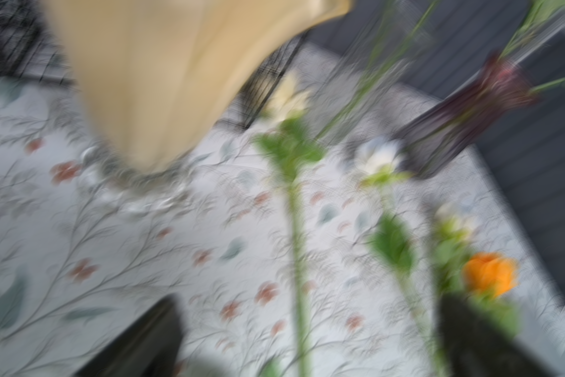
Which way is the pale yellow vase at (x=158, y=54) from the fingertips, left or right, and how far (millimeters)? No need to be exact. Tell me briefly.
It comes to 63 mm to the left.

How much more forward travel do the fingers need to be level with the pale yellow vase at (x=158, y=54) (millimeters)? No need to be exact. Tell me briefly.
56 mm along the approach axis.

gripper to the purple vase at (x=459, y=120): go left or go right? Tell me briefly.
I'd say right.

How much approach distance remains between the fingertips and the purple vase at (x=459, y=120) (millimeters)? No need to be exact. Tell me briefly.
That'd be 338 mm.

